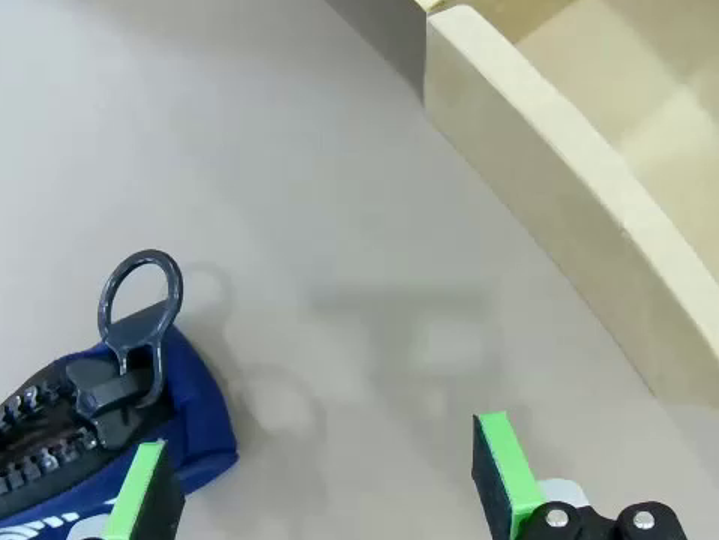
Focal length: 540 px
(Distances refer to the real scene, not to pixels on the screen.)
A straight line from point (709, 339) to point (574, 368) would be eighty-nine millimetres long.
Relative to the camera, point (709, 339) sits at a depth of one hundred fifty-seven millimetres.
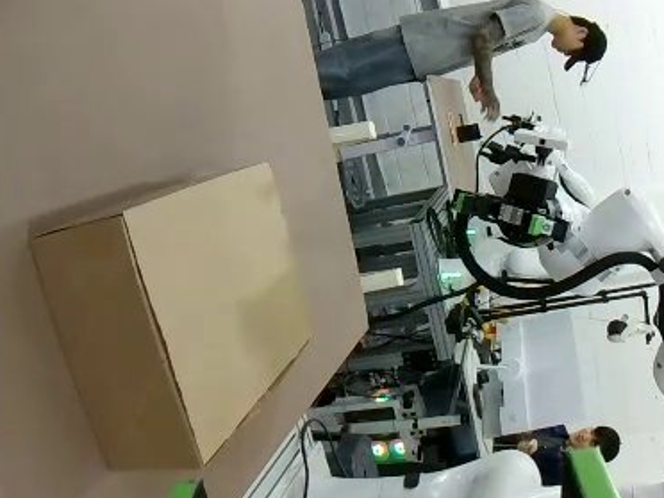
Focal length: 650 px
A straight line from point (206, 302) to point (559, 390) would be two thousand two hundred seventy-nine millimetres long.
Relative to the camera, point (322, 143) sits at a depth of one thousand twenty-one millimetres.
